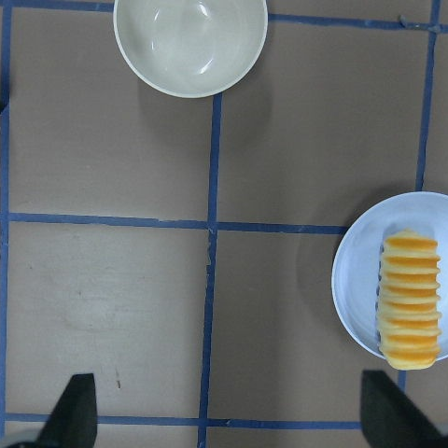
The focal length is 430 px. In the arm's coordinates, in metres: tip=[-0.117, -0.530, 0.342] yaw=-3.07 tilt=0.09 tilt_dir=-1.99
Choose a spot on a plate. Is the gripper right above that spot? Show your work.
Plate: at (439, 217)
Spot straight below the gripper: (192, 265)
Error right in the image ≈ 0.289 m
Error up in the image ≈ 0.052 m
Image right, in the arm's axes = (cos(yaw), sin(yaw)) = (cos(-3.07), sin(-3.07)) = (-0.997, -0.072)
Image up, in the arm's axes = (-sin(yaw), cos(yaw)) = (0.072, -0.997)
Move = error right * image right + error up * image up = 0.289 * (-0.997, -0.072) + 0.052 * (0.072, -0.997) = (-0.284, -0.073) m
Target = tip + move = (-0.117, -0.530) + (-0.284, -0.073) = (-0.401, -0.603) m
Distance to move = sqrt((-0.284)^2 + (-0.073)^2) = 0.293 m
Lined up (within 0.02 m)? 0.293 >= 0.02, so no
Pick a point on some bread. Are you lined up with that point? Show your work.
Bread: at (408, 316)
Spot straight below the gripper: (192, 265)
Error right in the image ≈ 0.231 m
Error up in the image ≈ -0.055 m
Image right, in the arm's axes = (cos(yaw), sin(yaw)) = (cos(-3.07), sin(-3.07)) = (-0.997, -0.072)
Image up, in the arm's axes = (-sin(yaw), cos(yaw)) = (0.072, -0.997)
Move = error right * image right + error up * image up = 0.231 * (-0.997, -0.072) + (-0.055) * (0.072, -0.997) = (-0.234, 0.038) m
Target = tip + move = (-0.117, -0.530) + (-0.234, 0.038) = (-0.351, -0.492) m
Distance to move = sqrt((-0.234)^2 + 0.038^2) = 0.237 m
Lined up (within 0.02 m)? 0.237 >= 0.02, so no
